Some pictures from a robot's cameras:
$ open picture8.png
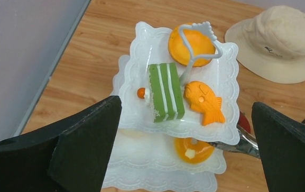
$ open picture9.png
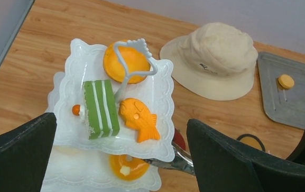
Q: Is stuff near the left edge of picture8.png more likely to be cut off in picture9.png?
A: yes
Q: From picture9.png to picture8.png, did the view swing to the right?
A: no
